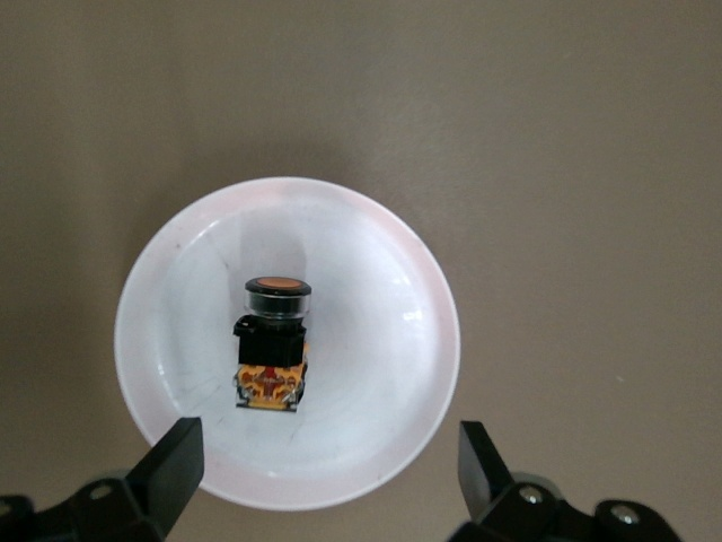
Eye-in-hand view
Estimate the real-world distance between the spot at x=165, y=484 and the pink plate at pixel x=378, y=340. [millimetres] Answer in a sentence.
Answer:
Going straight from the spot at x=165, y=484 to the pink plate at pixel x=378, y=340 covers 143 millimetres.
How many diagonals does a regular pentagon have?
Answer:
A regular pentagon has five diagonals.
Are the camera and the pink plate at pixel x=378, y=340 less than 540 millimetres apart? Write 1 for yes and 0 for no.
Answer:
1
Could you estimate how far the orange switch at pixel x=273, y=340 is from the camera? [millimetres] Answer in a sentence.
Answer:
The distance from the camera to the orange switch at pixel x=273, y=340 comes out to 223 millimetres.
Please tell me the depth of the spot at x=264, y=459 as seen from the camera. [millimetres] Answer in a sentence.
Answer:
The distance from the camera to the spot at x=264, y=459 comes out to 251 millimetres.
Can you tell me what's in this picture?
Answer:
A push-button switch with a black and orange body lies on a round, whitish plate on a plain brownish surface, with two black gripper fingers at the bottom edge.
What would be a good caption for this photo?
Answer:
A lone push button served up on a plate.
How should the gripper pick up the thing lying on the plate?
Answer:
Grip it gently across the sides of its black middle section and lift it straight up.
